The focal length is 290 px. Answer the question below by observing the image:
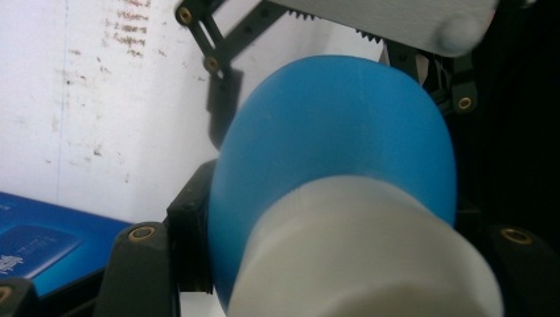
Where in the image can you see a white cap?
[369,263]

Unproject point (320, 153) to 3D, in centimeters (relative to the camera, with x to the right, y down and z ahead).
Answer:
(1.1, -0.1, 7.8)

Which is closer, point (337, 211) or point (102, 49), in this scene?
point (337, 211)

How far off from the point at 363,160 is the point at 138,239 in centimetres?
6.7

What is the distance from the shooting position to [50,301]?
71 millimetres

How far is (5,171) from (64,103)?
11.2 cm

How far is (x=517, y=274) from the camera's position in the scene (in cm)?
6.7

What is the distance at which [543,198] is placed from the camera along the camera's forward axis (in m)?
0.263

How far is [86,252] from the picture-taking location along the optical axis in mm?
273

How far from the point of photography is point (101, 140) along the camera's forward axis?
0.308m

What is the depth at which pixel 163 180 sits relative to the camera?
32.0cm

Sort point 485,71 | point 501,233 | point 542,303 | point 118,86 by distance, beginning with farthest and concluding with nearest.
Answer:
1. point 118,86
2. point 485,71
3. point 501,233
4. point 542,303

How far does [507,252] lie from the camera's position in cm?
7.3

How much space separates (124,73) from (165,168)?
10.5 cm

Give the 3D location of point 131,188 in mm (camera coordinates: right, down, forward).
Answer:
(-169, 33, 323)

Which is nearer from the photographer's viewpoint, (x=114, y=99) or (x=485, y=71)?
(x=485, y=71)

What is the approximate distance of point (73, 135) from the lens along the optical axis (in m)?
0.307

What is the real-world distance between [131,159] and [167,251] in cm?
27.2
